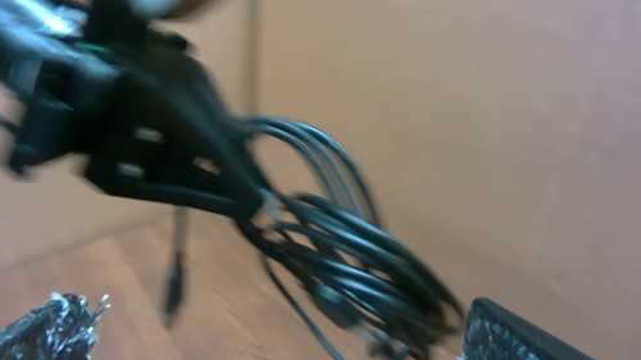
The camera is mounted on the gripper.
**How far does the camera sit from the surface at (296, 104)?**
approximately 90.7 cm

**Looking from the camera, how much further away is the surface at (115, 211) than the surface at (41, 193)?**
approximately 13.1 cm

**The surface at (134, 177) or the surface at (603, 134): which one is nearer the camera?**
the surface at (134, 177)

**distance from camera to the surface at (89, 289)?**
approximately 79.7 cm

